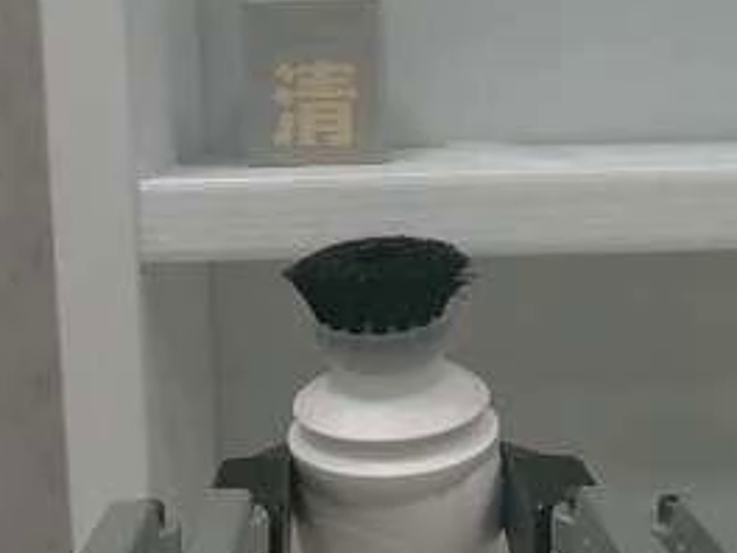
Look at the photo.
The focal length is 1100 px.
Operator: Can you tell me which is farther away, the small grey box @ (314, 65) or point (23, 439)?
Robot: Point (23, 439).
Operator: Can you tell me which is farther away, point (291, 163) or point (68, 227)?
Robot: Point (291, 163).
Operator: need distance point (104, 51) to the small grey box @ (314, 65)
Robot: 5.7 centimeters.
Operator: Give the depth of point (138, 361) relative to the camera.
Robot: 23.2 centimeters.
